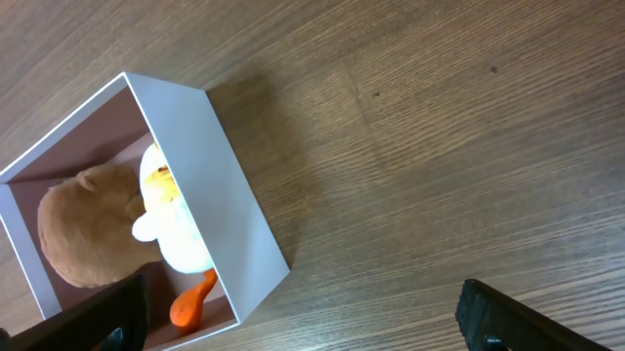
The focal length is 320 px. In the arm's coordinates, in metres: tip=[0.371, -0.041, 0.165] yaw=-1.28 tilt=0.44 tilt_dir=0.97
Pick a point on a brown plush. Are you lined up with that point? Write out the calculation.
Brown plush: at (92, 209)
Going straight down, the gripper lands at: (372, 197)
Gap right in the image ~ -0.237 m
Gap up in the image ~ -0.014 m
Image right, in the arm's axes = (cos(yaw), sin(yaw)) = (cos(-1.28), sin(-1.28)) = (0.287, -0.958)
Image up, in the arm's axes = (-sin(yaw), cos(yaw)) = (0.958, 0.287)
Move = gap right * image right + gap up * image up = -0.237 * (0.287, -0.958) + (-0.014) * (0.958, 0.287) = (-0.081, 0.223) m
Goal = tip + move = (0.371, -0.041) + (-0.081, 0.223) = (0.290, 0.182) m
Length of the move = sqrt((-0.081)**2 + 0.223**2) = 0.237 m
Lined up (within 0.02 m)? 0.237 >= 0.02, so no
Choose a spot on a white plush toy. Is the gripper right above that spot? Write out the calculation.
White plush toy: at (166, 224)
Going straight down, the gripper lands at: (372, 197)
Gap right in the image ~ -0.155 m
Gap up in the image ~ -0.020 m
Image right, in the arm's axes = (cos(yaw), sin(yaw)) = (cos(-1.28), sin(-1.28)) = (0.287, -0.958)
Image up, in the arm's axes = (-sin(yaw), cos(yaw)) = (0.958, 0.287)
Move = gap right * image right + gap up * image up = -0.155 * (0.287, -0.958) + (-0.020) * (0.958, 0.287) = (-0.064, 0.143) m
Goal = tip + move = (0.371, -0.041) + (-0.064, 0.143) = (0.307, 0.102) m
Length of the move = sqrt((-0.064)**2 + 0.143**2) = 0.157 m
Lined up (within 0.02 m)? 0.157 >= 0.02, so no
